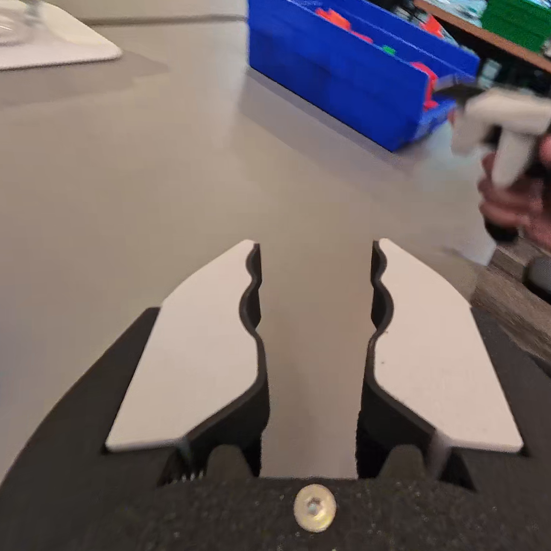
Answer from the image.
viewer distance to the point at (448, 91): 0.257 m
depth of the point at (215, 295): 0.099 m
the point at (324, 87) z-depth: 0.450 m
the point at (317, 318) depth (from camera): 0.247 m
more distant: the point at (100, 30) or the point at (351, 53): the point at (100, 30)
